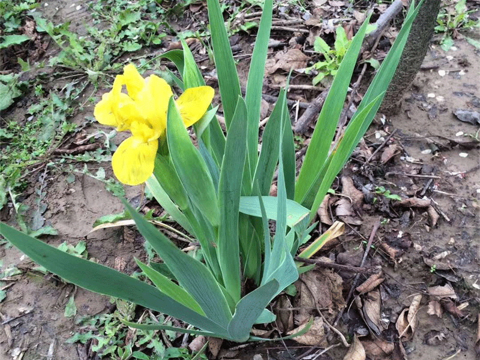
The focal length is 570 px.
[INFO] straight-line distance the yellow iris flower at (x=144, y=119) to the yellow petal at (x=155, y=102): 23 mm
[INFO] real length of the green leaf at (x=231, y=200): 247 mm
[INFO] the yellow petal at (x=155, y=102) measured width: 36 mm
